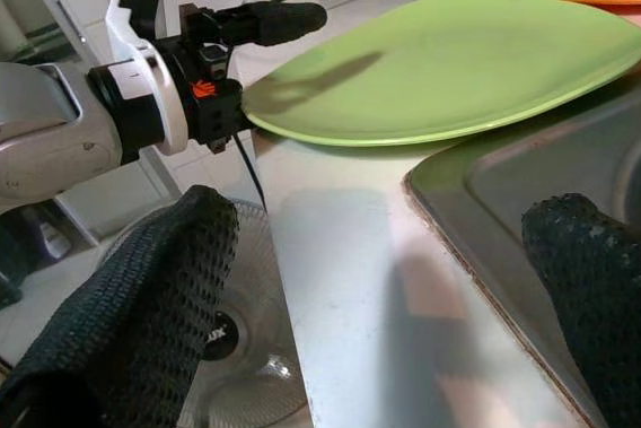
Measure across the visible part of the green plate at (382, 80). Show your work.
Actual size: about 22.9 cm
Endpoints: (247, 112), (632, 23)
Size in pixels = sqrt((632 - 247)^2 + (112 - 23)^2) = 395 px
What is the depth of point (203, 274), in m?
0.08
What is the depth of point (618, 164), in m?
0.17
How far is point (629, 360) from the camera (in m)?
0.07
